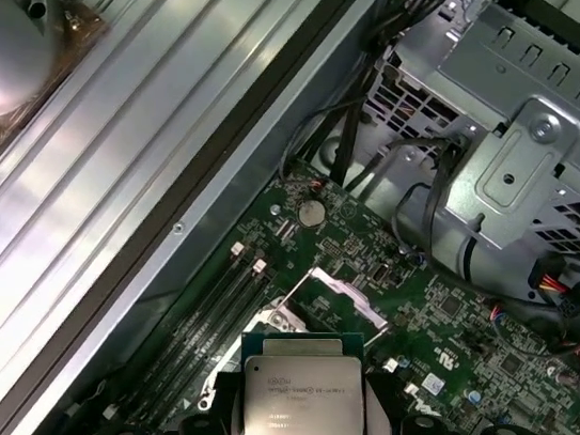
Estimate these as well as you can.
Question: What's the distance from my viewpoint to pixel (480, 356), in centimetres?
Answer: 31.4

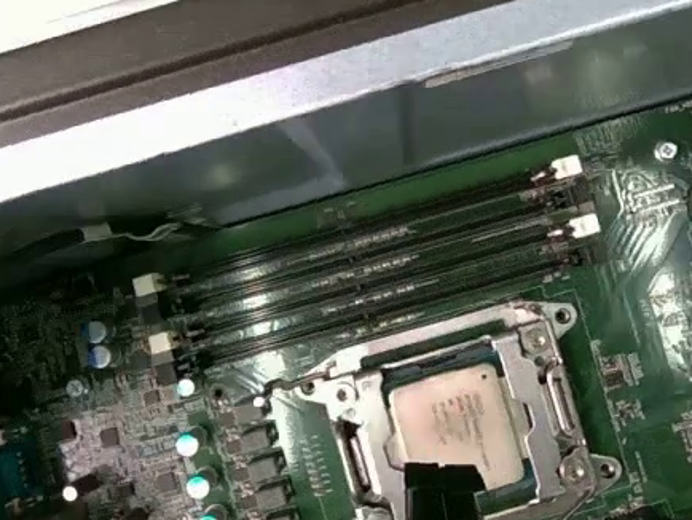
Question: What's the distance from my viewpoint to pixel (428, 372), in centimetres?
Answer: 22.1

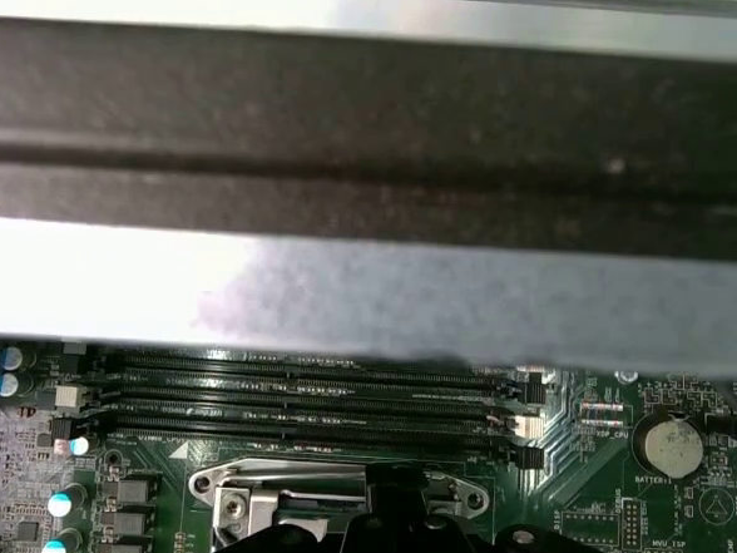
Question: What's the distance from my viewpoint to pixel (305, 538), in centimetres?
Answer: 8.9

